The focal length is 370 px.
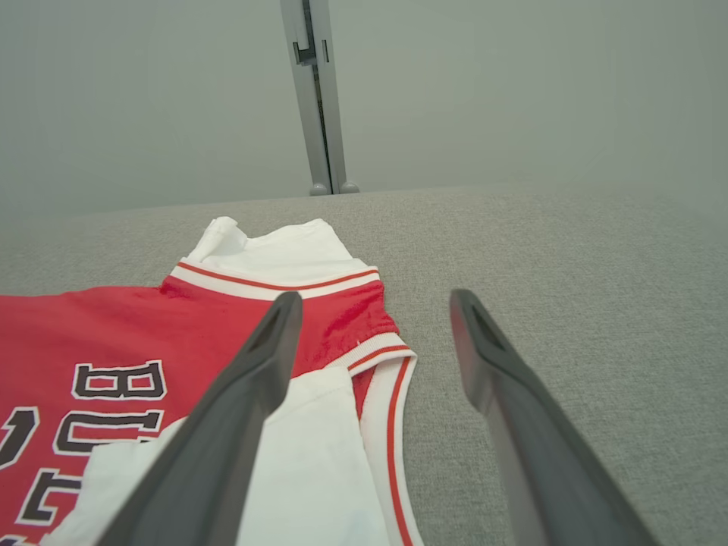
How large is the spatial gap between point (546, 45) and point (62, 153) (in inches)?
38.40

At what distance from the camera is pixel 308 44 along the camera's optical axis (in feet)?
2.152

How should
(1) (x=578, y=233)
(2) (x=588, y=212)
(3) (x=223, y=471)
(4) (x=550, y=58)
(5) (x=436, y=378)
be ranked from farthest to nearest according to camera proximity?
1. (4) (x=550, y=58)
2. (2) (x=588, y=212)
3. (1) (x=578, y=233)
4. (5) (x=436, y=378)
5. (3) (x=223, y=471)

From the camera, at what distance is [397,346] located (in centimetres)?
22.6

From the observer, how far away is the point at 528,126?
28.56 inches

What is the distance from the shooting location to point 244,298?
270 mm

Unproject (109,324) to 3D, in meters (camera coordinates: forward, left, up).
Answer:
(0.267, 0.184, -0.037)

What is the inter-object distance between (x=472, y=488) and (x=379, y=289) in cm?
13.6

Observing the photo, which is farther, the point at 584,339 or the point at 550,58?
the point at 550,58

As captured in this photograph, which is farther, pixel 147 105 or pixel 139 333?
pixel 147 105

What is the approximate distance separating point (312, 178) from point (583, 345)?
0.670 metres

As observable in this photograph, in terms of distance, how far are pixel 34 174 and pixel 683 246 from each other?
112.7 centimetres

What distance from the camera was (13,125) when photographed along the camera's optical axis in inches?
28.95

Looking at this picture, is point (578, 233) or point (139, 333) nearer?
point (139, 333)

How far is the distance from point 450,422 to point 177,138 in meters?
0.784

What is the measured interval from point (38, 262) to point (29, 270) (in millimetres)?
13

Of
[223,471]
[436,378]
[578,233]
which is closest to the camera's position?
[223,471]

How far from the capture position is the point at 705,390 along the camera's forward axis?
0.204 m

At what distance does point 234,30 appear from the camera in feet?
2.111

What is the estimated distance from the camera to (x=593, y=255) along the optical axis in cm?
30.8

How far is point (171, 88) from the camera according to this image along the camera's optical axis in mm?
698

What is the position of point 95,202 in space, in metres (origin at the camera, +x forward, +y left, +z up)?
(0.836, 0.610, 0.161)

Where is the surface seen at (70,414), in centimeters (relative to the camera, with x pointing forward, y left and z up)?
(21.3, 17.1, -8.3)
